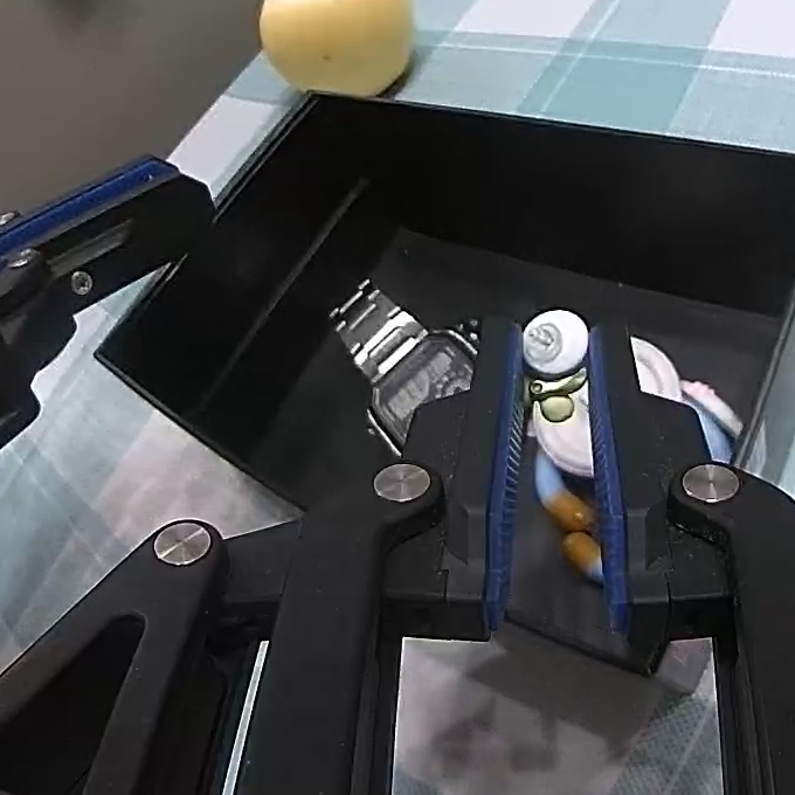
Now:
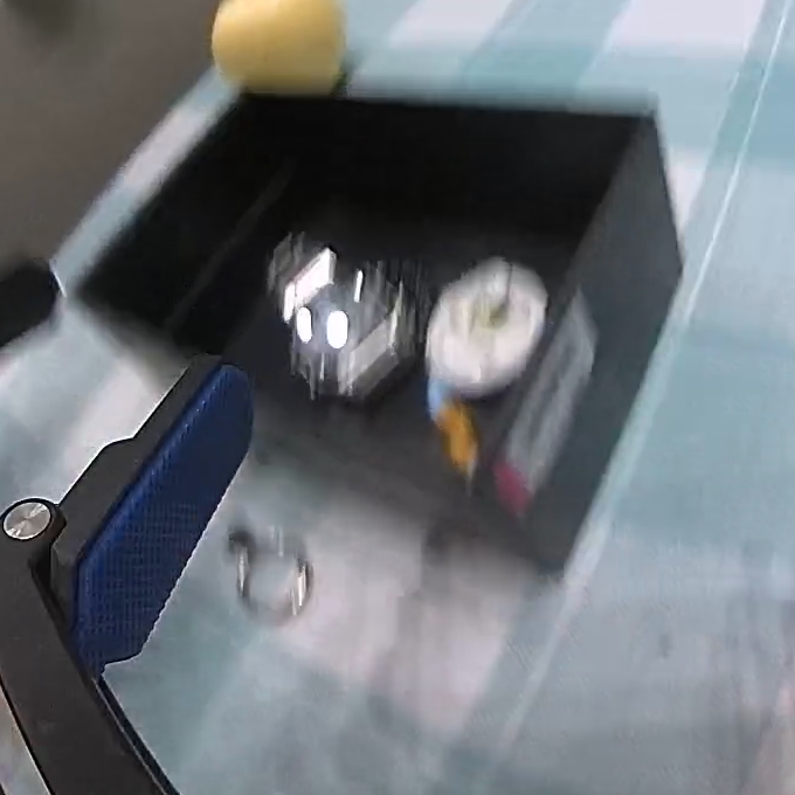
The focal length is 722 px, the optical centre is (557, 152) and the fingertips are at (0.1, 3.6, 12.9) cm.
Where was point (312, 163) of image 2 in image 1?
[390, 186]
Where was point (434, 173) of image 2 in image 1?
[541, 213]
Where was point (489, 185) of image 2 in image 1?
[609, 231]
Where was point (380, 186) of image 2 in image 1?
[471, 219]
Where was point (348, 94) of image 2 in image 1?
[417, 96]
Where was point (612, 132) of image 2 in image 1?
out of view
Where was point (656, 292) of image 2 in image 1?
out of view
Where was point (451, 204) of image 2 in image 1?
[559, 245]
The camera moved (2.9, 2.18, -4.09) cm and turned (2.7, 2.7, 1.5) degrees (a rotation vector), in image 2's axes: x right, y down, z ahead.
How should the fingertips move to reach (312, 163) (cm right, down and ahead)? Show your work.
Match in image 1: (390, 186)
Lens distortion: small
Corrected for the turn = (390, 186) rotated by (-2.7, -2.7, -1.5) degrees = (354, 226)
Shift in y = 226 - 163 = 63 px
Pixels from centre = 226 - 152 = 74 px
Depth = (focal length * move down - pixels from centre * move ahead) / shift = (722 * 2.18 - 74 * (-4.09)) / 63 = (1573.96 - (-302.66)) / 63 = 1876.62 / 63 = 29.8 cm
Right of the camera ≈ -10.5 cm
Down from the camera ≈ 0.4 cm
Offset = (right, down, depth) - fingertips = (-10.5, 0.4, 29.8) - (0.1, 3.6, 12.9) = (-10.6, -3.2, 16.9) cm
Would closing now pinch that exact spot? no
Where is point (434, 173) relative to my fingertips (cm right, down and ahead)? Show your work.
Match in image 1: (541, 213)
Lens distortion: small
Corrected for the turn = (541, 213) rotated by (-2.7, -2.7, -1.5) degrees = (509, 248)
Shift in x = 509 - 434 = 75 px
Pixels from centre = 509 - 557 = -48 px
Depth = (focal length * move right - pixels from centre * move ahead) / shift = (722 * 2.9 - (-48) * (-4.09)) / 75 = (2093.8 - 196.32) / 75 = 1897.48 / 75 = 25.3 cm
Right of the camera = (x - centre x) * depth / focal length = (434 - 557) * 25.3 / 722 = -4.3 cm
Down from the camera = (y - centre y) * depth / focal length = (173 - 152) * 25.3 / 722 = 0.7 cm
Offset = (right, down, depth) - fingertips = (-4.3, 0.7, 25.3) - (0.1, 3.6, 12.9) = (-4.4, -2.9, 12.4) cm
Would closing now pinch that exact spot? no
